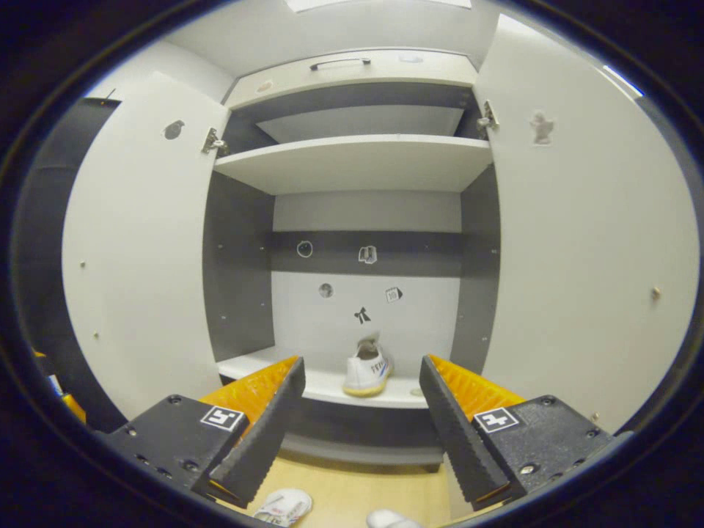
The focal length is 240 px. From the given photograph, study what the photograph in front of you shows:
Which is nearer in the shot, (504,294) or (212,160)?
(504,294)

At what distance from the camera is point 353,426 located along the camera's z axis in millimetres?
419

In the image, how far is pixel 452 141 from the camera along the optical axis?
28.0 cm

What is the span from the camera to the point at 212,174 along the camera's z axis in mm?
362

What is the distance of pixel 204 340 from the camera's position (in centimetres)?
35.1

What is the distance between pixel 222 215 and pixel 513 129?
1.674 ft

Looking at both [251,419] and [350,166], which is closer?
[251,419]

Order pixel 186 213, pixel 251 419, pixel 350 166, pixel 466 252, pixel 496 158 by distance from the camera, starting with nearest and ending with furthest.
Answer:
pixel 251 419, pixel 496 158, pixel 186 213, pixel 350 166, pixel 466 252

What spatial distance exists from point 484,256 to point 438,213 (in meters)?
0.210

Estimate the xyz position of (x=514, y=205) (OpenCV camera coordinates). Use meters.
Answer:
(0.190, -0.080, 0.221)

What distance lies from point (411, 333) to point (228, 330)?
432 millimetres

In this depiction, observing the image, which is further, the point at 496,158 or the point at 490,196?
the point at 490,196

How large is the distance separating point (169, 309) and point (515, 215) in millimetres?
502

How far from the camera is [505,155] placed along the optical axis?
21.9 cm

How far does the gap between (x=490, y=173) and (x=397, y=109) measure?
0.819ft

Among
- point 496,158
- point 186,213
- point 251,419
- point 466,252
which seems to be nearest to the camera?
point 251,419

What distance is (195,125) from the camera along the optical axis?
10.70 inches

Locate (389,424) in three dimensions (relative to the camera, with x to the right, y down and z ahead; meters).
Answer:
(0.085, 0.427, 0.425)

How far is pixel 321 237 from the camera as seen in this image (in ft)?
1.958

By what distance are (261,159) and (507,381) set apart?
1.733 ft

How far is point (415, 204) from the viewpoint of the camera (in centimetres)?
55.4

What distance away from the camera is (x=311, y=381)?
1.264 ft

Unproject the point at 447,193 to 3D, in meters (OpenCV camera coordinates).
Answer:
(0.240, -0.205, 0.536)
